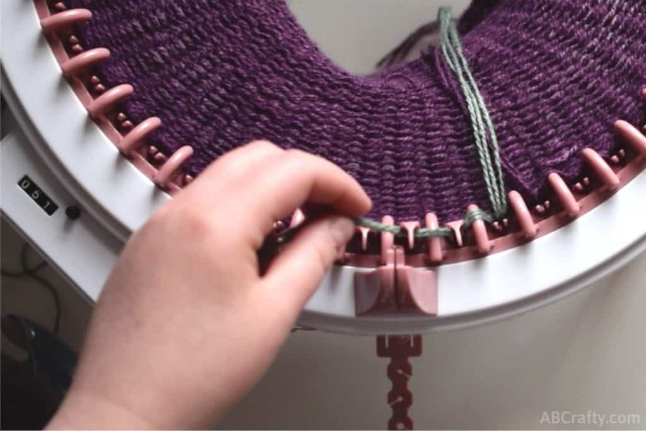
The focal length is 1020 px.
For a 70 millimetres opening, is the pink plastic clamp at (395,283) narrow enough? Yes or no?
Yes
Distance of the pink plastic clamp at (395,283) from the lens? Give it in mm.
526
